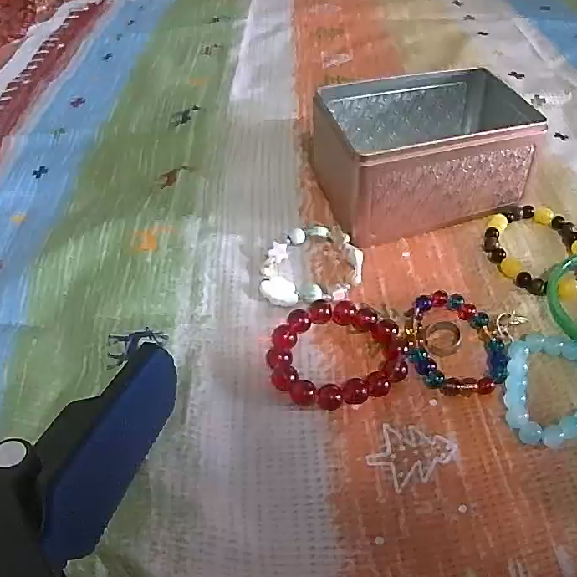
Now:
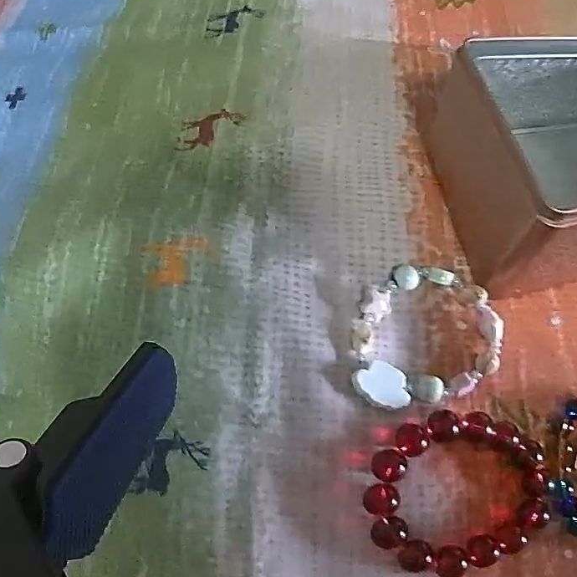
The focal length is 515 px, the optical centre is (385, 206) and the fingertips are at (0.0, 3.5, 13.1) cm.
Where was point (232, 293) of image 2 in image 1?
[185, 251]
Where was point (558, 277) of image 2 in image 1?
[406, 229]
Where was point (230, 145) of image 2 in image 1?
[186, 183]
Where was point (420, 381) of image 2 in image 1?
[305, 288]
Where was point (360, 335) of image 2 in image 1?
[264, 265]
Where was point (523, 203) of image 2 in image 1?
[349, 162]
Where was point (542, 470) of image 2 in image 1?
[399, 340]
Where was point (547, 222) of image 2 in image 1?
[359, 165]
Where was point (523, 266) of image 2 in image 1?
[366, 214]
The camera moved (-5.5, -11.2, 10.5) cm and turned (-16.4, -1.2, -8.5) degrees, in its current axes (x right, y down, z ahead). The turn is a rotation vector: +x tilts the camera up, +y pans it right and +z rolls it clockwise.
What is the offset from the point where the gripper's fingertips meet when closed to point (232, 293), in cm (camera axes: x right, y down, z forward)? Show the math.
Match in image 1: (185, 251)
Lens distortion: significant, but it mostly cancels in the depth
Without the rotation = (185, 251) rotated by (16.4, 1.2, 8.5) degrees = (199, 73)
Disparity in y = 73 - 293 = -220 px
Pixels from centre = 73 - 206 = -133 px
Depth = (focal length * move down - pixels from centre * move ahead) / disparity = (515 * (-11.2) - (-133) * 10.5) / (-220) = (-5768 - (-1396.5)) / (-220) = -4371.5 / (-220) = 19.9 cm
Right of the camera ~ -6.2 cm
Down from the camera ~ 3.5 cm
From the fingertips = (right, down, depth) - fingertips = (-6.2, 3.5, 19.9) - (0.0, 3.5, 13.1) = (-6.2, 0.0, 6.8) cm
Between the fingers? no
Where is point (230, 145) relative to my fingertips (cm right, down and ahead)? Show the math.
Match in image 1: (186, 183)
Lens distortion: small
Without the rotation = (186, 183) rotated by (16.4, 1.2, 8.5) degrees = (203, -1)
Disparity in y = -1 - 145 = -146 px
Pixels from centre = -1 - 206 = -207 px
Depth = (focal length * move down - pixels from centre * move ahead) / disparity = (515 * (-11.2) - (-207) * 10.5) / (-146) = (-5768 - (-2173.5)) / (-146) = -3594.5 / (-146) = 24.6 cm
Right of the camera ~ -7.7 cm
Down from the camera ~ -3.1 cm
From the fingertips = (right, down, depth) - fingertips = (-7.7, -3.1, 24.6) - (0.0, 3.5, 13.1) = (-7.7, -6.6, 11.5) cm
Between the fingers? no
